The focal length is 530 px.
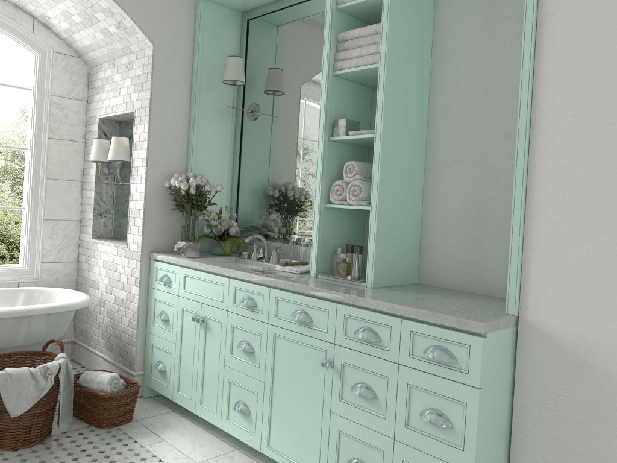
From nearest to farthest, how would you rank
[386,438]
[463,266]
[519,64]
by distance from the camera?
[386,438], [519,64], [463,266]

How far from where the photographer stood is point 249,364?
3.25m

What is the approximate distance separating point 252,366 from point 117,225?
7.47ft

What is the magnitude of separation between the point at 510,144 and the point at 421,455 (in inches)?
64.6

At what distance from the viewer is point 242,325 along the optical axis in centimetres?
332

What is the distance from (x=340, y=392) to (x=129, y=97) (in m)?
2.97

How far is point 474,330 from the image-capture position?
221 cm

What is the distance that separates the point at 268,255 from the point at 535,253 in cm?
212

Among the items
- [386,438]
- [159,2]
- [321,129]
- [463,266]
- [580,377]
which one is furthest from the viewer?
[159,2]

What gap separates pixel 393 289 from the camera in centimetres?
296

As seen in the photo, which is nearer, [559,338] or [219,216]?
[559,338]

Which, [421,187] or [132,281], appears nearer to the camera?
[421,187]

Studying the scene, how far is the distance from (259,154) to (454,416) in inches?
107

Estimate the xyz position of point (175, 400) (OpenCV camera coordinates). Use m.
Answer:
(-0.96, 1.37, 3.84)

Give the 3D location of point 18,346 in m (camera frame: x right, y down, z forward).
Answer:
(-2.04, 0.97, 3.76)

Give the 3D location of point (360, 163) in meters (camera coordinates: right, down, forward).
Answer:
(0.31, -0.27, 3.18)

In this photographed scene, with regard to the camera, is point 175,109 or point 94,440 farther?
point 175,109

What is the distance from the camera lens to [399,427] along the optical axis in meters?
2.46

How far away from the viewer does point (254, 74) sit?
4.49 metres

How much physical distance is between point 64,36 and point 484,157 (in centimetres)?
380

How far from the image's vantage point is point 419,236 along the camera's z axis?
326 cm

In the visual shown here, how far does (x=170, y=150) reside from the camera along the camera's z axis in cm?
427

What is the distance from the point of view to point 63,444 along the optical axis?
334 cm
